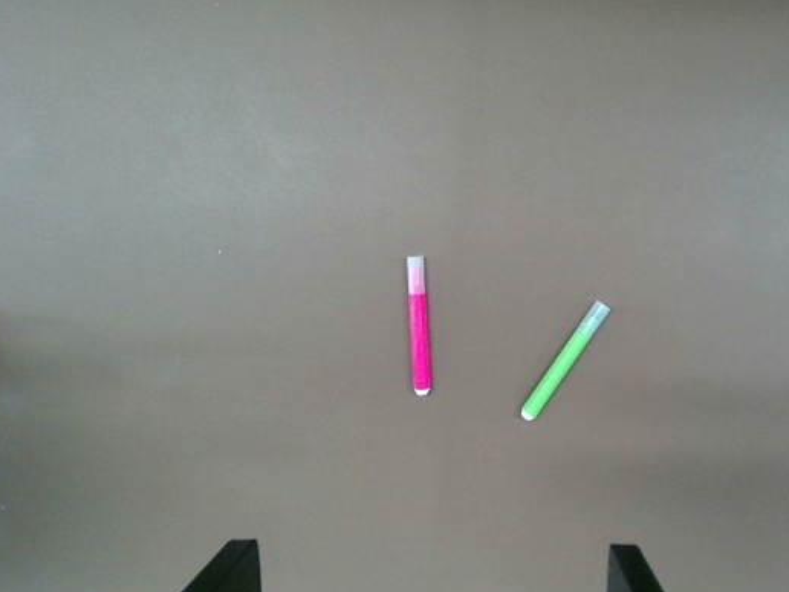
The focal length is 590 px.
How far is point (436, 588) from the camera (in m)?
0.617
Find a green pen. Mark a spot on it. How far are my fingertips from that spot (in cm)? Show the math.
Where the fingertips would meet: at (440, 559), depth ≈ 16.4 cm
Green pen: at (583, 334), depth ≈ 56.0 cm
Ahead = object depth - fingertip depth = 56.0 - 16.4 = 39.6 cm
Right of the fingertips ≈ 10.9 cm
Down from the fingertips ≈ -6.9 cm
Distance = √(ahead² + right² + down²) = √(39.6² + 10.9² + (-6.9)²) = 41.6 cm
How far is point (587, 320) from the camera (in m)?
0.560
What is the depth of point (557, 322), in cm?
56.6
